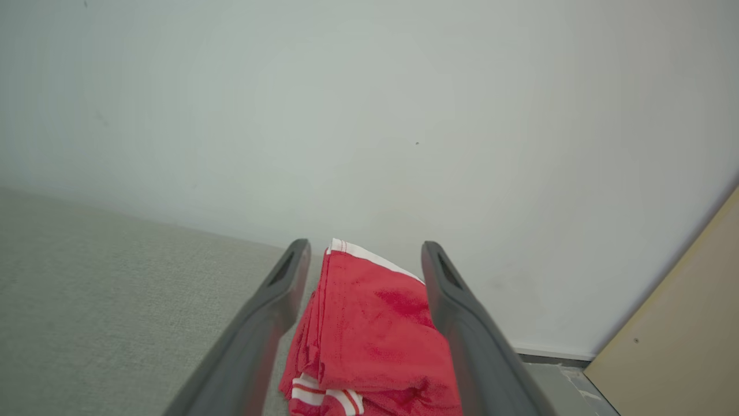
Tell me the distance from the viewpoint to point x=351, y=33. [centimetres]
about 47 cm
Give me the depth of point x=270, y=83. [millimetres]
about 481 mm
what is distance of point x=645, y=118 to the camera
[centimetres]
about 59 cm
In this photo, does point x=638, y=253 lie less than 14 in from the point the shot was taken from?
nope
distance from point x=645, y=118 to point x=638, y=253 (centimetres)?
about 37 cm
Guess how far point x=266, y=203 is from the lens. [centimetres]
about 55 cm
